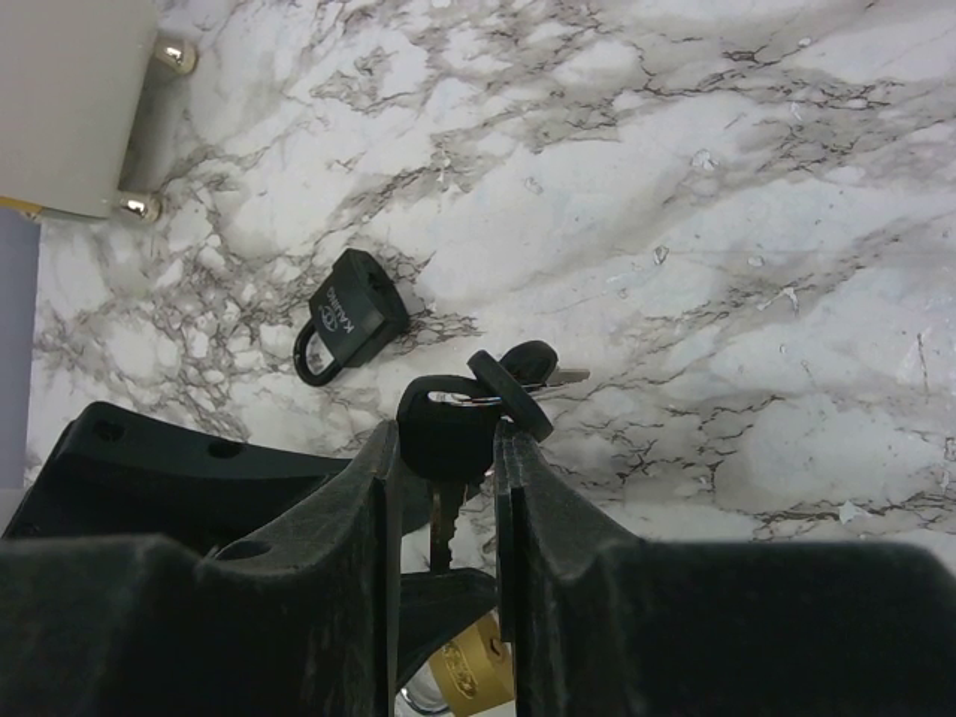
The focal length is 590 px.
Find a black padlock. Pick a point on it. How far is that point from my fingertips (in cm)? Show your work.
Where the fingertips would meet: at (453, 433), depth ~ 14.9 cm
Black padlock: at (356, 306), depth ~ 33.5 cm
Ahead = object depth - fingertip depth = 33.5 - 14.9 = 18.6 cm
Right of the fingertips ~ -6.4 cm
Down from the fingertips ~ -4.9 cm
Distance = sqrt(ahead**2 + right**2 + down**2) = sqrt(18.6**2 + (-6.4)**2 + (-4.9)**2) = 20.3 cm
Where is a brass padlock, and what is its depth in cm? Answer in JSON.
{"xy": [472, 672], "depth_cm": 29.8}
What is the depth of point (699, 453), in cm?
26.2
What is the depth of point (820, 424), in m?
0.238
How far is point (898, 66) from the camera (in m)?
0.229
